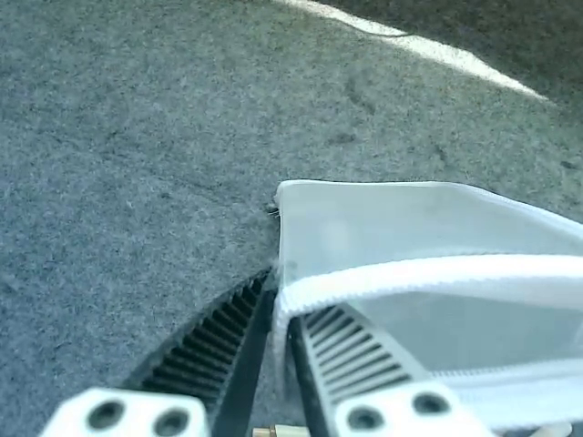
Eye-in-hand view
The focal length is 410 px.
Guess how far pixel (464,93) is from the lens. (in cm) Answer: 33.2 cm
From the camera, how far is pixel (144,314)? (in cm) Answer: 26.3 cm
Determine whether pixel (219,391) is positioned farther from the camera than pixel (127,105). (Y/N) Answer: N
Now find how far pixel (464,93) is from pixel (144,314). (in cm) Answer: 29.2 cm
